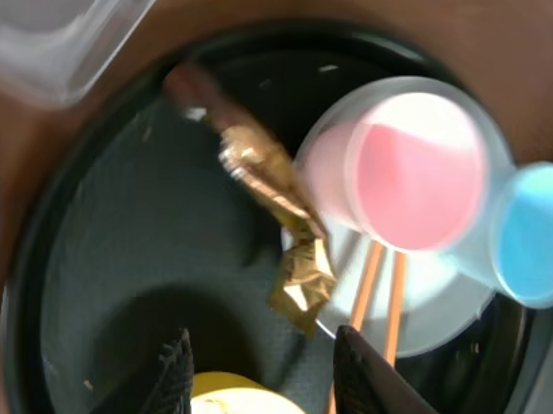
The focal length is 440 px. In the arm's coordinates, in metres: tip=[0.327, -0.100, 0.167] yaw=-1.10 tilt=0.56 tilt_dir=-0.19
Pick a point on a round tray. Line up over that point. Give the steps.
Round tray: at (150, 247)
Going straight down, the gripper lands at: (159, 244)
Gap right in the picture ≈ -0.005 m
Gap up in the picture ≈ -0.002 m
Picture right, in the arm's axes = (cos(yaw), sin(yaw)) = (cos(-1.10), sin(-1.10)) = (0.454, -0.891)
Picture up, in the arm's axes = (-sin(yaw), cos(yaw)) = (0.891, 0.454)
Move = gap right * picture right + gap up * picture up = -0.005 * (0.454, -0.891) + (-0.002) * (0.891, 0.454) = (-0.004, 0.004) m
Goal = tip + move = (0.327, -0.100) + (-0.004, 0.004) = (0.323, -0.096) m
Length of the move = sqrt((-0.004)^2 + 0.004^2) = 0.006 m
Lined up before the move (within 0.02 m)? 0.006 < 0.02, so yes
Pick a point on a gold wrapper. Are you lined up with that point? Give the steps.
Gold wrapper: at (255, 158)
Going straight down, the gripper lands at: (159, 244)
Gap right in the picture ≈ 0.044 m
Gap up in the picture ≈ 0.049 m
Picture right, in the arm's axes = (cos(yaw), sin(yaw)) = (cos(-1.10), sin(-1.10)) = (0.454, -0.891)
Picture up, in the arm's axes = (-sin(yaw), cos(yaw)) = (0.891, 0.454)
Move = gap right * picture right + gap up * picture up = 0.044 * (0.454, -0.891) + 0.049 * (0.891, 0.454) = (0.064, -0.017) m
Goal = tip + move = (0.327, -0.100) + (0.064, -0.017) = (0.391, -0.117) m
Length of the move = sqrt(0.064^2 + (-0.017)^2) = 0.066 m
Lined up (within 0.02 m)? 0.066 >= 0.02, so no
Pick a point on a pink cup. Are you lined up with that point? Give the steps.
Pink cup: at (395, 165)
Going straight down, the gripper lands at: (159, 244)
Gap right in the picture ≈ 0.119 m
Gap up in the picture ≈ 0.047 m
Picture right, in the arm's axes = (cos(yaw), sin(yaw)) = (cos(-1.10), sin(-1.10)) = (0.454, -0.891)
Picture up, in the arm's axes = (-sin(yaw), cos(yaw)) = (0.891, 0.454)
Move = gap right * picture right + gap up * picture up = 0.119 * (0.454, -0.891) + 0.047 * (0.891, 0.454) = (0.096, -0.085) m
Goal = tip + move = (0.327, -0.100) + (0.096, -0.085) = (0.423, -0.185) m
Length of the move = sqrt(0.096^2 + (-0.085)^2) = 0.128 m
Lined up (within 0.02 m)? 0.128 >= 0.02, so no
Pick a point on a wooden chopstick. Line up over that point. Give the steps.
Wooden chopstick: at (356, 309)
Going straight down, the gripper lands at: (159, 244)
Gap right in the picture ≈ 0.121 m
Gap up in the picture ≈ -0.044 m
Picture right, in the arm's axes = (cos(yaw), sin(yaw)) = (cos(-1.10), sin(-1.10)) = (0.454, -0.891)
Picture up, in the arm's axes = (-sin(yaw), cos(yaw)) = (0.891, 0.454)
Move = gap right * picture right + gap up * picture up = 0.121 * (0.454, -0.891) + (-0.044) * (0.891, 0.454) = (0.016, -0.128) m
Goal = tip + move = (0.327, -0.100) + (0.016, -0.128) = (0.343, -0.228) m
Length of the move = sqrt(0.016^2 + (-0.128)^2) = 0.129 m
Lined up before the move (within 0.02 m)? 0.129 >= 0.02, so no
